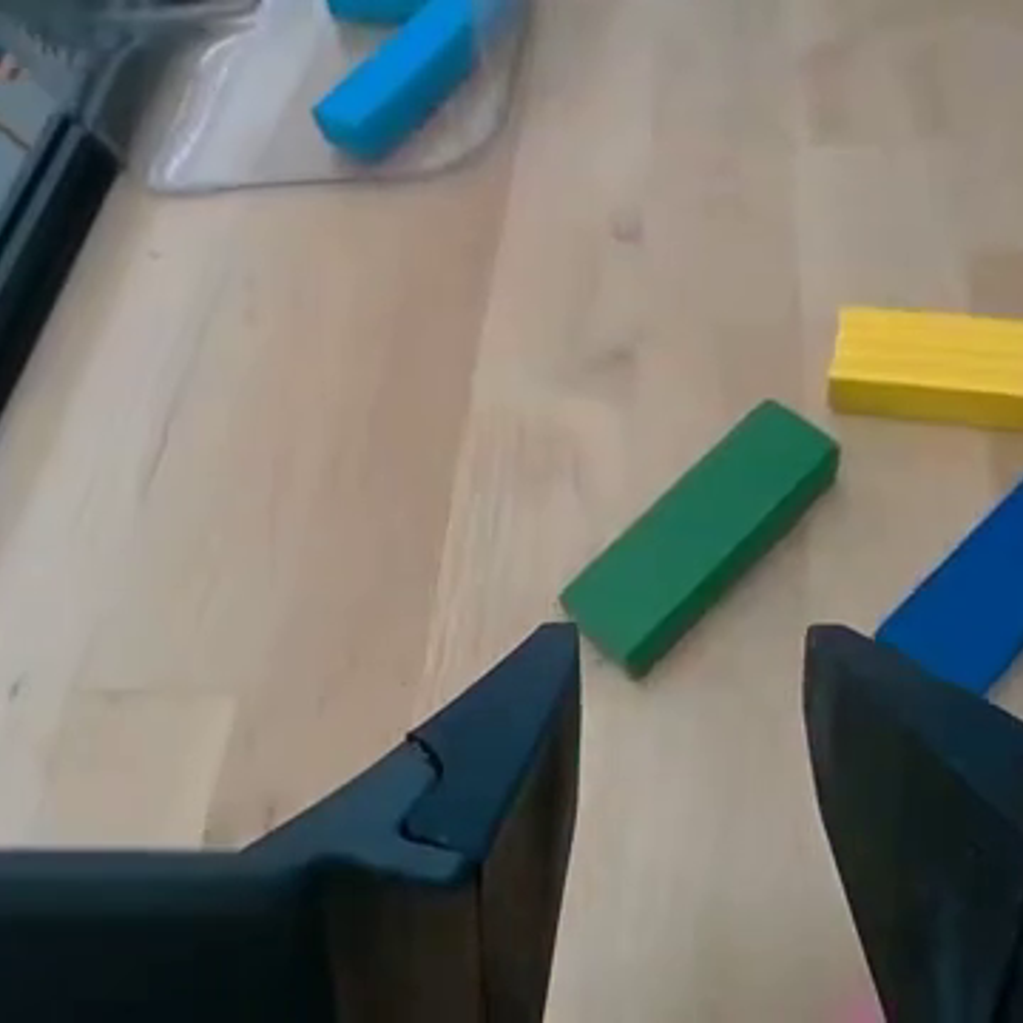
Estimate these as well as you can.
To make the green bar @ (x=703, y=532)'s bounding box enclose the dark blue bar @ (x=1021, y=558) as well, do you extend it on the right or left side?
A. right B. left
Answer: A
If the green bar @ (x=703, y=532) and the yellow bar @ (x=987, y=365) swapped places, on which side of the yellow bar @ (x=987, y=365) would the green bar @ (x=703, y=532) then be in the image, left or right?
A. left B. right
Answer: B
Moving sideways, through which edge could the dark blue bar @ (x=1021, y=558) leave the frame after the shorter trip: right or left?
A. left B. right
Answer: B
